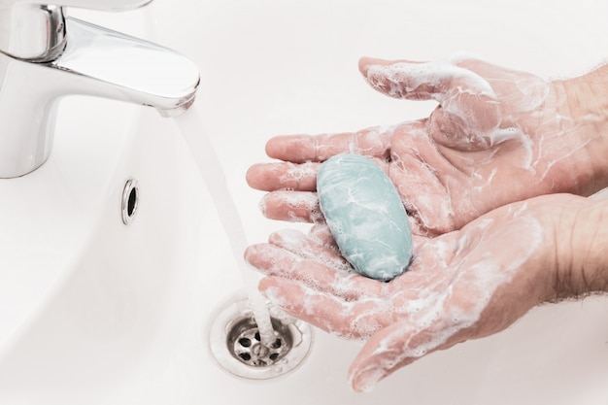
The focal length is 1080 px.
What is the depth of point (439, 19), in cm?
83.0
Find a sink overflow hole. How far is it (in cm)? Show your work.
Pixel: (130, 201)
Opposite edges: (127, 224), (132, 179)
Apparent size = √((132 − 127)² + (224 − 179)²) = 45 px
True size ≈ 3.0 cm
Distance = focal length × true size / apparent size = 1080 × 3.0 / 45 = 72.0 cm
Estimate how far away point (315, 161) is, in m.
0.765
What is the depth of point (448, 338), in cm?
61.6
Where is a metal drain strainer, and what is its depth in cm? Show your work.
Pixel: (250, 347)
Opposite edges: (210, 335), (308, 351)
Apparent size = √((308 − 210)² + (351 − 335)²) = 99 px
True size ≈ 7.0 cm
Distance = focal length × true size / apparent size = 1080 × 7.0 / 99 = 76.4 cm
